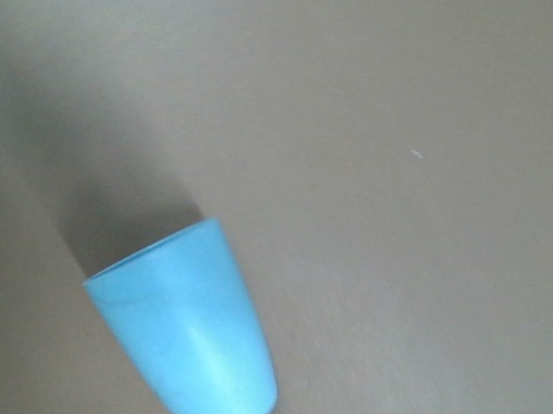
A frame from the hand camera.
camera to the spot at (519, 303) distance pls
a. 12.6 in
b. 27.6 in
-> a.
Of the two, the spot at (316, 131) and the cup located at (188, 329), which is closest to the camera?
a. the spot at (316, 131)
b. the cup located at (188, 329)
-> b.
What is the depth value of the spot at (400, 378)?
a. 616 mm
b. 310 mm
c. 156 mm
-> b.
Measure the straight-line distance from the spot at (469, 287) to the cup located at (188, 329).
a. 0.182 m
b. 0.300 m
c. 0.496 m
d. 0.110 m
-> a.
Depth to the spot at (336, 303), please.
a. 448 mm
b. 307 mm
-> b.
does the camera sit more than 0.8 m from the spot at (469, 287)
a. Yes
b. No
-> b.
